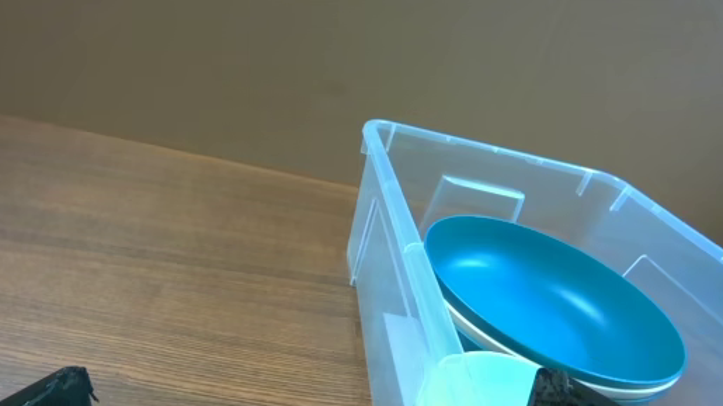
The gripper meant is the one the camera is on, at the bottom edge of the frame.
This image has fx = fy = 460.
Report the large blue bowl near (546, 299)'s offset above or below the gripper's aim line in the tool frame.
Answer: 170 mm down
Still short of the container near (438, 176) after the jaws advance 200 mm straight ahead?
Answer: Yes
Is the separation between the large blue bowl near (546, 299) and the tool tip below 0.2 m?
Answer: No
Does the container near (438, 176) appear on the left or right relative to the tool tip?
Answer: right
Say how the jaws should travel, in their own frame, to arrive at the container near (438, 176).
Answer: 125 mm right / 82 mm down / 364 mm forward
